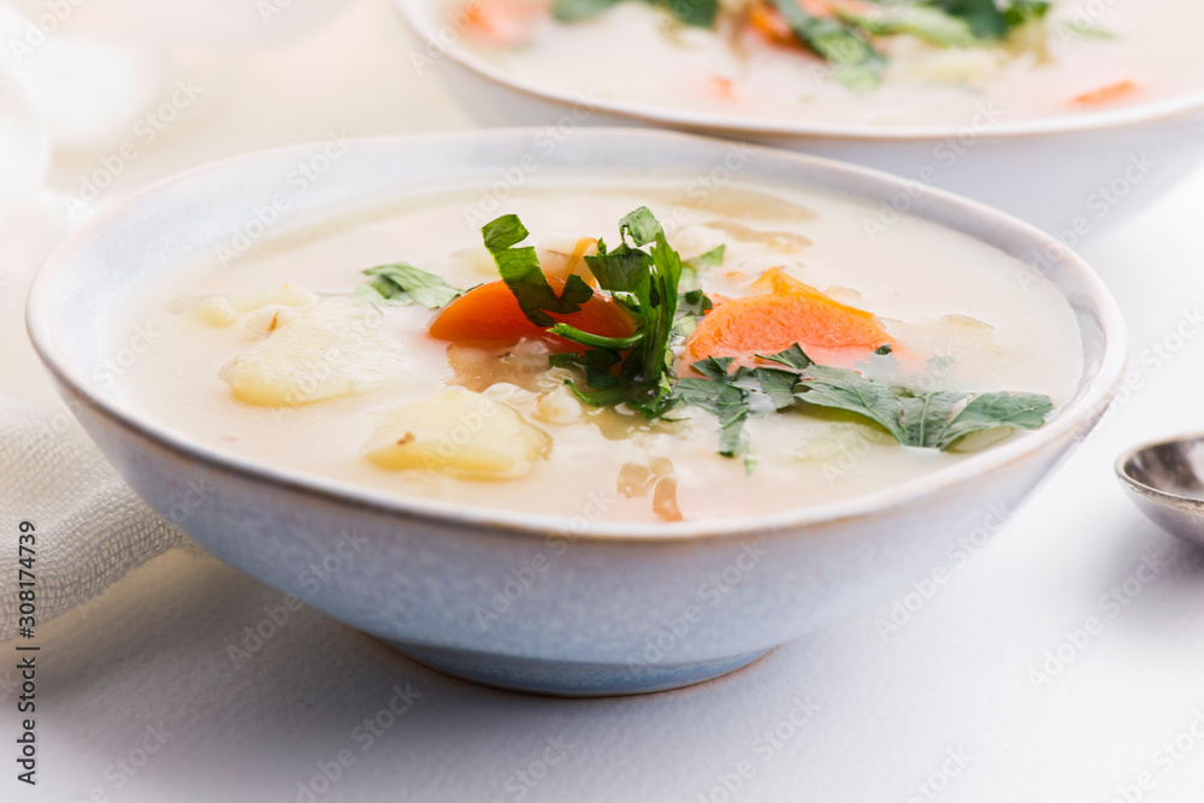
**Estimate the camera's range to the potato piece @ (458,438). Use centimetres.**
30.5 cm, roughly.

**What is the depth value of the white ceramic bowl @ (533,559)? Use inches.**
10.7 in, roughly.

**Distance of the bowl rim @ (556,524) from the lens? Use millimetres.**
Depth: 270 mm.

